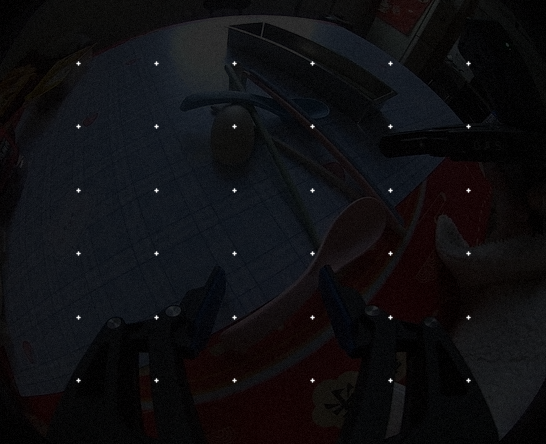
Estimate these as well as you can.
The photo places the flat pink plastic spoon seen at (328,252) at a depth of 5.4 inches.
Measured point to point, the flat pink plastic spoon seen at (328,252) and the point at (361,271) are 1.6 inches apart.
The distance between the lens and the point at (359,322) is 2.7 inches.
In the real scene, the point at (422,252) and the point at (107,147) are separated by 13.1 inches, point to point.
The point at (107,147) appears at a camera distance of 6.0 inches.
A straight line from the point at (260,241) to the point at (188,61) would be 11.6 inches long.
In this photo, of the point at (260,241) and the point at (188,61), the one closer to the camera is the point at (260,241).
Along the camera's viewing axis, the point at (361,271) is 6.0 inches out.
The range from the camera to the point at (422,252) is 6.7 inches.
